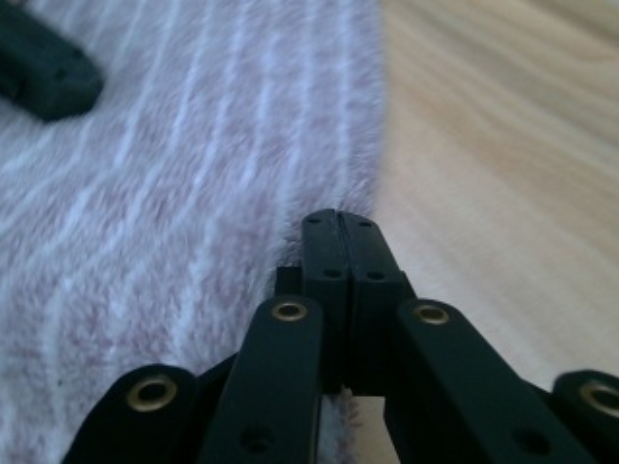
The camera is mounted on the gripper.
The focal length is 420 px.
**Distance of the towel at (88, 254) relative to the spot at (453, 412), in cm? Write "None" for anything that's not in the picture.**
8.5

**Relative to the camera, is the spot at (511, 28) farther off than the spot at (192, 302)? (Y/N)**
Y

